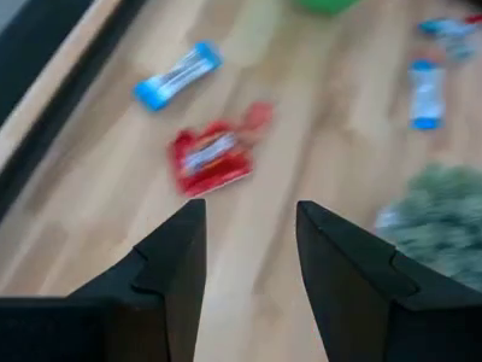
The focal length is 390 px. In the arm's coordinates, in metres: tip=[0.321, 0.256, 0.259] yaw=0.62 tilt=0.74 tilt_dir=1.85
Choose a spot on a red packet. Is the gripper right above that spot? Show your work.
Red packet: pixel (212, 157)
Where the gripper would land: (144, 263)
Offset right in the image ~ 0.058 m
Offset up in the image ~ 0.098 m
Image right, in the arm's axes = (cos(yaw), sin(yaw)) = (cos(0.62), sin(0.62)) = (0.814, 0.581)
Image up, in the arm's axes = (-sin(yaw), cos(yaw)) = (-0.581, 0.814)
Move = offset right * image right + offset up * image up = 0.058 * (0.814, 0.581) + 0.098 * (-0.581, 0.814) = (-0.010, 0.113) m
New position = tip + move = (0.321, 0.256) + (-0.010, 0.113) = (0.311, 0.369) m
Distance to move = sqrt((-0.010)**2 + 0.113**2) = 0.113 m
Lined up (within 0.02 m)? 0.113 >= 0.02, so no
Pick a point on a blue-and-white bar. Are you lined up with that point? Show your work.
Blue-and-white bar: pixel (180, 73)
Where the gripper would land: (144, 263)
Offset right in the image ~ 0.022 m
Offset up in the image ~ 0.182 m
Image right, in the arm's axes = (cos(yaw), sin(yaw)) = (cos(0.62), sin(0.62)) = (0.814, 0.581)
Image up, in the arm's axes = (-sin(yaw), cos(yaw)) = (-0.581, 0.814)
Move = offset right * image right + offset up * image up = 0.022 * (0.814, 0.581) + 0.182 * (-0.581, 0.814) = (-0.088, 0.161) m
New position = tip + move = (0.321, 0.256) + (-0.088, 0.161) = (0.233, 0.417) m
Distance to move = sqrt((-0.088)**2 + 0.161**2) = 0.183 m
Lined up (within 0.02 m)? 0.183 >= 0.02, so no
